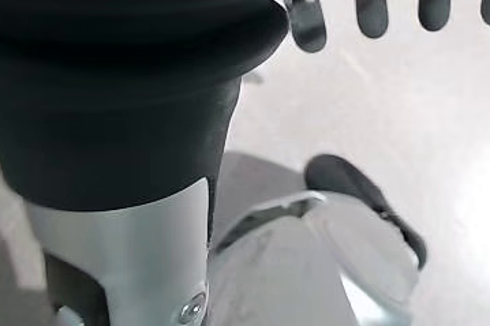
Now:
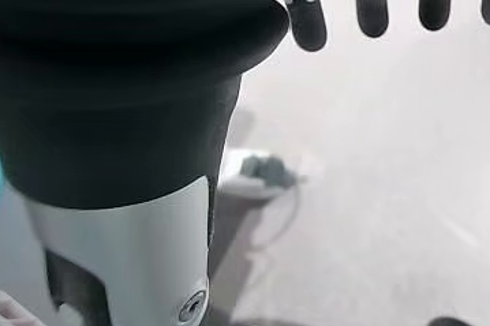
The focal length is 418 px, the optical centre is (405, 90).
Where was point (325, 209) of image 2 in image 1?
hidden
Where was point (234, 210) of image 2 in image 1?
hidden
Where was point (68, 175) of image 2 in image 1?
on the gripper
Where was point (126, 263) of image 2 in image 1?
on the gripper
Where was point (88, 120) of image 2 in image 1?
on the gripper
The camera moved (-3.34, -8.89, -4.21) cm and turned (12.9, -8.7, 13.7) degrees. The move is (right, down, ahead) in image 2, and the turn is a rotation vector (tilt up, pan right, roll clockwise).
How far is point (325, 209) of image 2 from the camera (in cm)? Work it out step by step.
Match in image 1: hidden, so can't triangulate
Depth ≈ 65.1 cm
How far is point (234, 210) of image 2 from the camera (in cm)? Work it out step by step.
Match in image 1: hidden, so can't triangulate
Depth ≈ 67.5 cm
